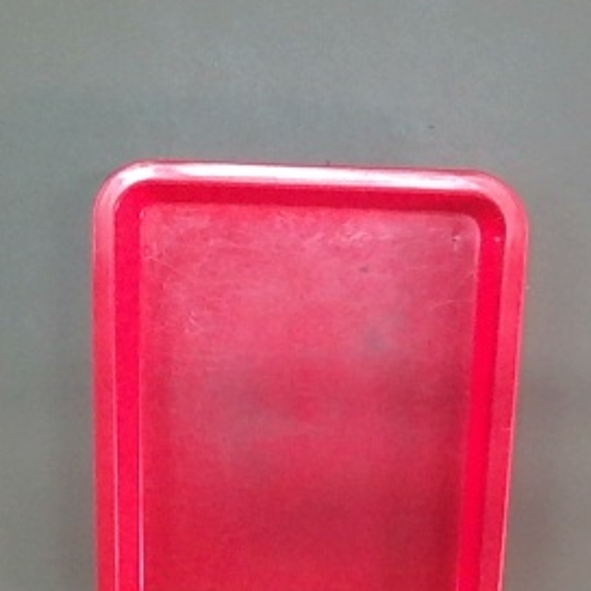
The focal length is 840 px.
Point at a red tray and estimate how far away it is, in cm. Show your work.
Pixel: (307, 324)
Edge pixels: (97, 415), (512, 428)
Apparent size = √((512 - 97)² + (428 - 415)²) = 415 px
True size ≈ 26.5 cm
Depth = focal length × true size / apparent size = 840 × 26.5 / 415 = 53.6 cm
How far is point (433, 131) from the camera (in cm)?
53.1
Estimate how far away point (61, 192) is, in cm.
54.2
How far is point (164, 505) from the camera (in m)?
0.572
